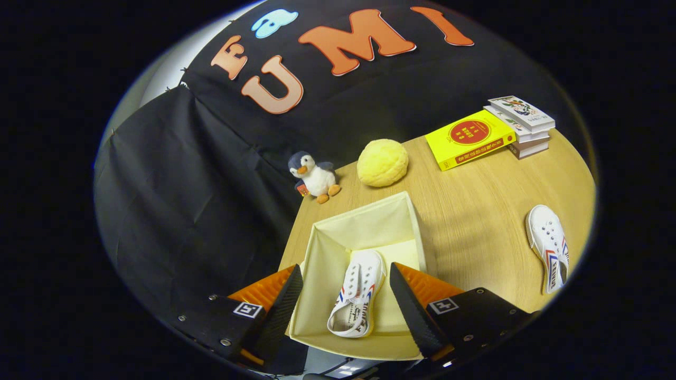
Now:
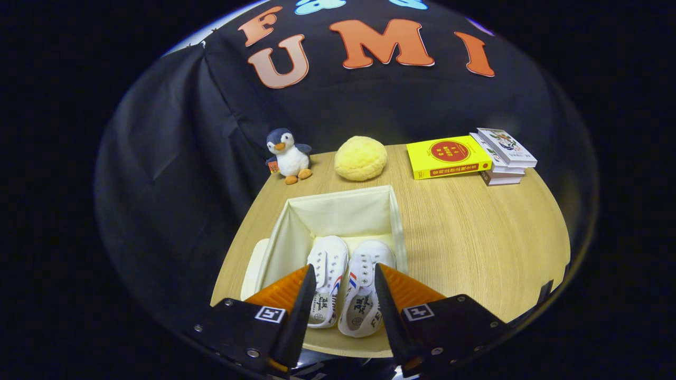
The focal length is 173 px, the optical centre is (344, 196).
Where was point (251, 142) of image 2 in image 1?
[278, 169]
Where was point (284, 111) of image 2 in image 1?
[299, 133]
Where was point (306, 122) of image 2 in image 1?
[323, 138]
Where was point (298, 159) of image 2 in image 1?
[324, 178]
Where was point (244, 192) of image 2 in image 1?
[284, 218]
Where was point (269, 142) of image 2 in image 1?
[291, 168]
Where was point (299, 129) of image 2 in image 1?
[318, 146]
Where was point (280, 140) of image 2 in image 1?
[301, 164]
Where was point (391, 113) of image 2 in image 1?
[399, 108]
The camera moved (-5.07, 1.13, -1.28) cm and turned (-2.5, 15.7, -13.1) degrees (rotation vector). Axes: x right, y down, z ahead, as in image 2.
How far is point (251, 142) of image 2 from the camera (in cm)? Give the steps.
In image 1: (278, 169)
Lens distortion: too large to triangulate
Depth by eye ~ 84.1 cm
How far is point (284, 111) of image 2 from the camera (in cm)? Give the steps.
In image 1: (299, 133)
Lens distortion: too large to triangulate
Depth by eye ~ 71.2 cm
